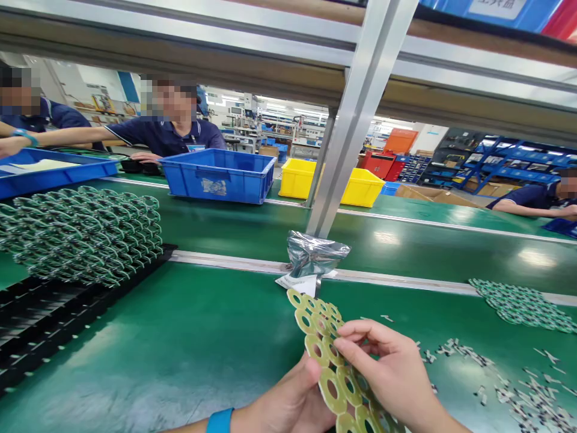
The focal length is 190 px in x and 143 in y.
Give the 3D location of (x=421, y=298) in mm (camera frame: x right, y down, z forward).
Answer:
(298, 244, 385)

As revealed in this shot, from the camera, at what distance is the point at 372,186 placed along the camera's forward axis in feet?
2.728

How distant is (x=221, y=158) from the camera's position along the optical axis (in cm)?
109.0

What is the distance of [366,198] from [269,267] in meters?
0.639

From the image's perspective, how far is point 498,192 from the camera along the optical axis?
4.907 meters

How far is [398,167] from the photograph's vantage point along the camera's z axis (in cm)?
495.9

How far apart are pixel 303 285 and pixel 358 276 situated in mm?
172

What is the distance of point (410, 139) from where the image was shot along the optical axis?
14.492 ft

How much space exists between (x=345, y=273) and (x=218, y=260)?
30.1cm

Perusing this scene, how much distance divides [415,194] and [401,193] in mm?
139

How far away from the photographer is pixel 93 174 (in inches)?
33.12

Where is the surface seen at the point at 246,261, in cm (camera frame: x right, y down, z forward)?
(-9.6, 14.0, 45.1)

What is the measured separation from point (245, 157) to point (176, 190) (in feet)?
1.539

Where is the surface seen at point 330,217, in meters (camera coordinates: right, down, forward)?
(0.071, 0.001, 0.313)

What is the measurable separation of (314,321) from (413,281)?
0.361 metres

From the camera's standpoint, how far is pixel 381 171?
5.003 meters

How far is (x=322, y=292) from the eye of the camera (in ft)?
1.245

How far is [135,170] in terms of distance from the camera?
3.242ft
